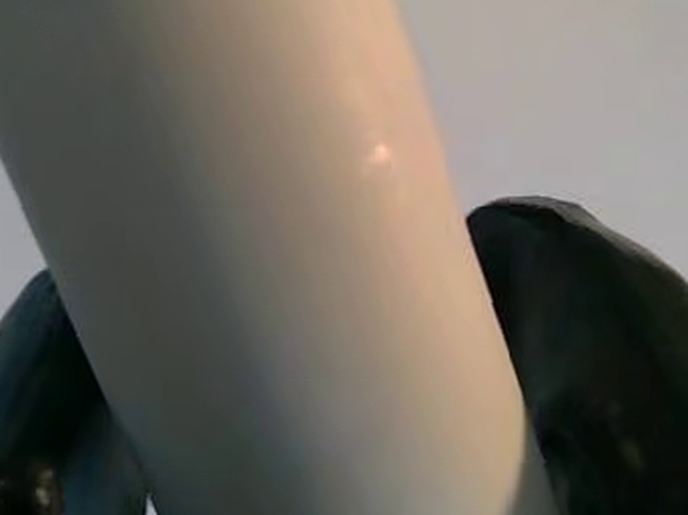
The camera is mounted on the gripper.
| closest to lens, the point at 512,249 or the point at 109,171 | The point at 109,171 |
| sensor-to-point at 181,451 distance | 2.6 inches |
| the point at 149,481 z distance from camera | 2.7 inches |
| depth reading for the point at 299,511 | 2.5 inches |
